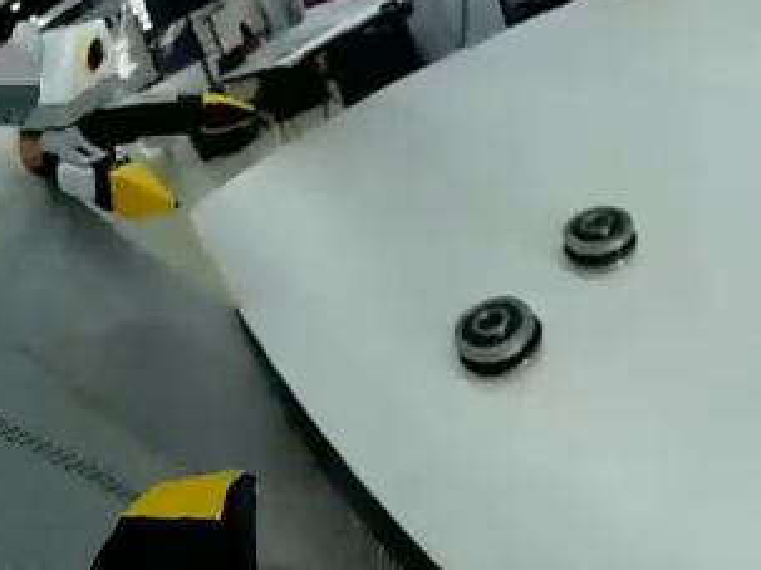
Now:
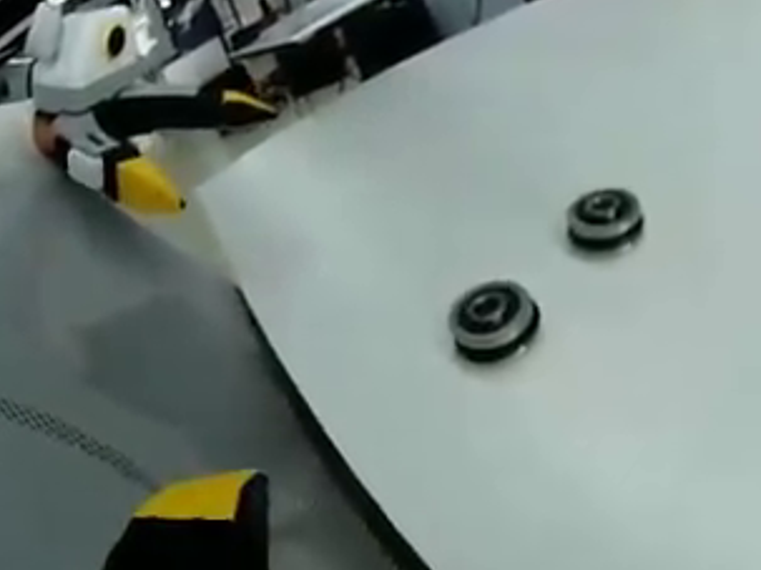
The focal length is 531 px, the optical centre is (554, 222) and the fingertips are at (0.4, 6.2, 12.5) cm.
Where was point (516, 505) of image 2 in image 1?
[527, 511]
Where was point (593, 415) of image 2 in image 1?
[598, 422]
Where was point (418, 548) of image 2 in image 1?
[427, 551]
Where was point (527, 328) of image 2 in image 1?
[529, 342]
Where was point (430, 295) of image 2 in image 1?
[434, 311]
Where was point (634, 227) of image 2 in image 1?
[627, 243]
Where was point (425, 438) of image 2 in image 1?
[435, 450]
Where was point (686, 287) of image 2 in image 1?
[682, 301]
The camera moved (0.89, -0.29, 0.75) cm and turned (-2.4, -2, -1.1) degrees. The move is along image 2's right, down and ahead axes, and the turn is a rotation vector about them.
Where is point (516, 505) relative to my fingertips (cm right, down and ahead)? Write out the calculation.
In image 1: (527, 511)
Lens distortion: significant, but it mostly cancels in the depth
With the camera's turn undone = (527, 511) rotated by (2.4, 2, 1.1) degrees = (541, 482)
Disparity in x = 541 - 516 = 25 px
Pixels from centre = 541 - 554 = -13 px
Depth = (focal length * move right - pixels from centre * move ahead) / disparity = (531 * 0.89 - (-13) * 0.75) / 25 = (472.59 - (-9.75)) / 25 = 482.34 / 25 = 19.3 cm
Right of the camera ~ -1.5 cm
Down from the camera ~ 11.5 cm
From the fingertips = (right, down, depth) - fingertips = (-1.5, 11.5, 19.3) - (0.4, 6.2, 12.5) = (-1.9, 5.3, 6.8) cm
Would the fingertips close on that exact spot? no
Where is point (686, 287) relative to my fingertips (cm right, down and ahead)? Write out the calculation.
In image 1: (682, 301)
Lens distortion: small
With the camera's turn undone = (682, 301) rotated by (2.4, 2, 1.1) degrees = (700, 282)
Disparity in x = 700 - 686 = 14 px
Pixels from centre = 700 - 554 = 146 px
Depth = (focal length * move right - pixels from centre * move ahead) / disparity = (531 * 0.89 - 146 * 0.75) / 14 = (472.59 - 109.5) / 14 = 363.09 / 14 = 25.9 cm
Right of the camera ~ 6.7 cm
Down from the camera ~ 3.2 cm
From the fingertips = (right, down, depth) - fingertips = (6.7, 3.2, 25.9) - (0.4, 6.2, 12.5) = (6.3, -3.0, 13.4) cm
Would the fingertips close on that exact spot? no
